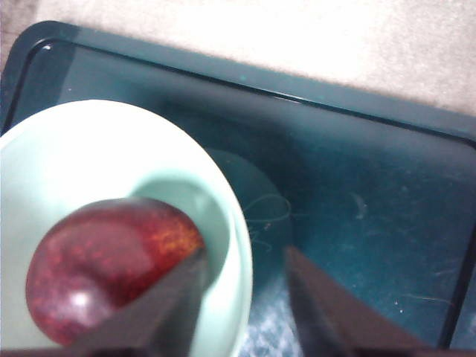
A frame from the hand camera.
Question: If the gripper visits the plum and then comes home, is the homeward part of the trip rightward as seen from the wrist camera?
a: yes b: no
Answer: a

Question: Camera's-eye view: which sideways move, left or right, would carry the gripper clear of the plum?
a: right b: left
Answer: a

